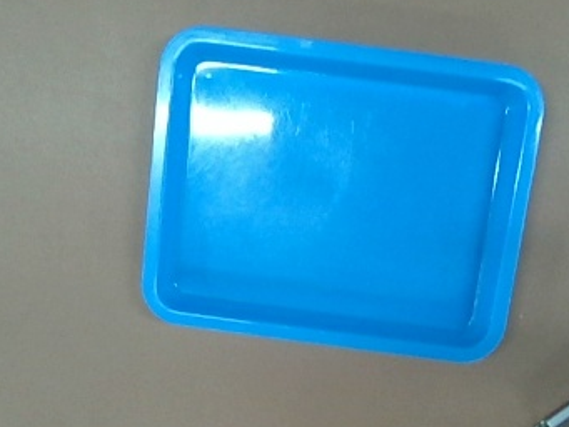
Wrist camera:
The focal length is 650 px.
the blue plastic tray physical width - 13.1 inches
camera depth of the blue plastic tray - 23.5 inches
